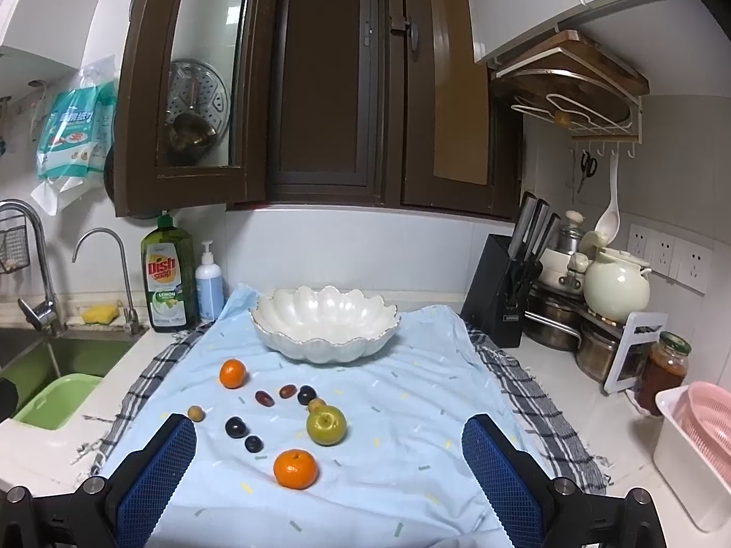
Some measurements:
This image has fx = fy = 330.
- Give me the width of the green apple at (325, 423), please. Round it.
- 0.05 metres.
- Work out how far the white scalloped bowl is from the camera's viewpoint. Round it.
- 0.70 metres.
- How far is the light-blue cloth from me, looking through this camera? Round it.
- 0.28 metres.
- Give the depth of the green apple at (325, 423) relative to the camera. Round it.
- 0.37 metres.
